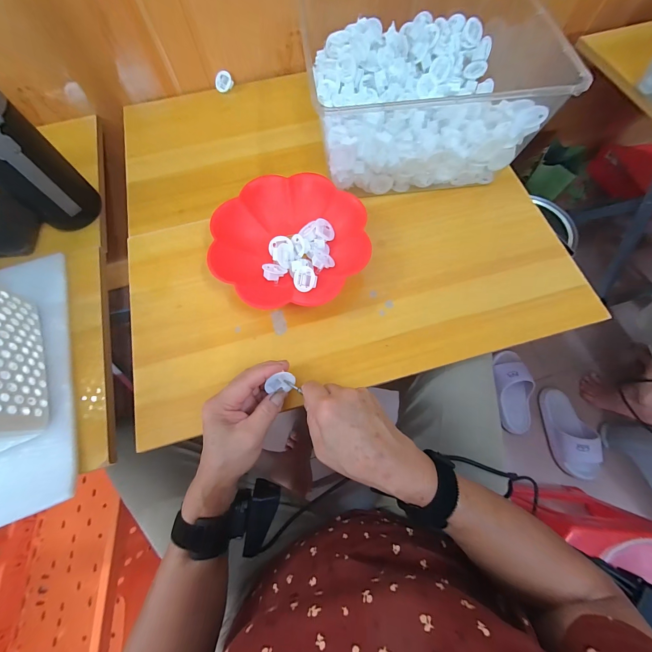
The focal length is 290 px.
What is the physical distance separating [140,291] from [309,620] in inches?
15.57

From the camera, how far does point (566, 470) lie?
733 mm

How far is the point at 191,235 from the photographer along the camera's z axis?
41.7cm

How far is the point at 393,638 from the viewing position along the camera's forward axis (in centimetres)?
18.1

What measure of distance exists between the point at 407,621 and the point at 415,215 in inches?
17.24

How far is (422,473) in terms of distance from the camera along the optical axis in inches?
9.38

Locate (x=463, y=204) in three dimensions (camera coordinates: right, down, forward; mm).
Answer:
(207, -184, 432)

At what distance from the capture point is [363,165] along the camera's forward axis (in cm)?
38.3

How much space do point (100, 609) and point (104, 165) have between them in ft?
2.29

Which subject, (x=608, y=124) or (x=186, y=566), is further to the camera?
(x=608, y=124)

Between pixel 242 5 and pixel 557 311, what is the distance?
2.144 ft

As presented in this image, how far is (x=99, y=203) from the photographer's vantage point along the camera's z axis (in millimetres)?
432

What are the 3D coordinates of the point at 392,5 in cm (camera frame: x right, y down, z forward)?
(11.6, -56.1, 49.9)

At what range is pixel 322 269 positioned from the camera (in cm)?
38.2

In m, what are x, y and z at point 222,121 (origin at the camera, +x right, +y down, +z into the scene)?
(-0.182, -0.360, 0.502)

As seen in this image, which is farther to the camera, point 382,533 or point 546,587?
point 382,533

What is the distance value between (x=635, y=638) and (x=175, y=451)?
0.47m

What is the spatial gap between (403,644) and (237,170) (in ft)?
1.85

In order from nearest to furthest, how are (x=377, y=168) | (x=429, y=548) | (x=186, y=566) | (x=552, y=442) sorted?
(x=186, y=566)
(x=429, y=548)
(x=377, y=168)
(x=552, y=442)

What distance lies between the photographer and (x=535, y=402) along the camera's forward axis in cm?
78.6

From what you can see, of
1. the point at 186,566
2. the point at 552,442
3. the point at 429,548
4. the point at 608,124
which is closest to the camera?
the point at 186,566

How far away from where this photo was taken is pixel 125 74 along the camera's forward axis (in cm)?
48.4

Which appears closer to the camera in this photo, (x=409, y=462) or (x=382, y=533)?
(x=409, y=462)
